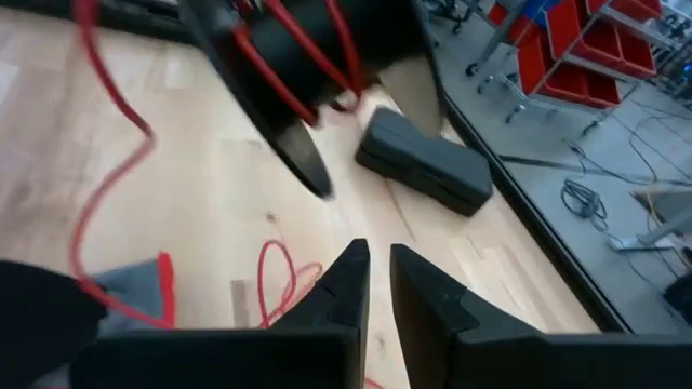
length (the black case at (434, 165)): 6.1 inches
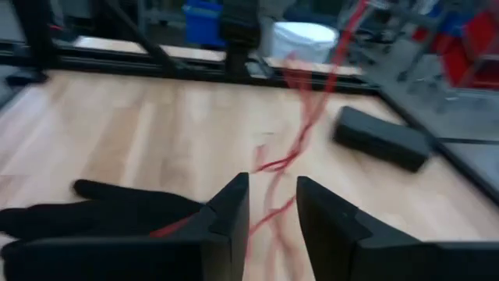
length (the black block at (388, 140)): 5.9 inches
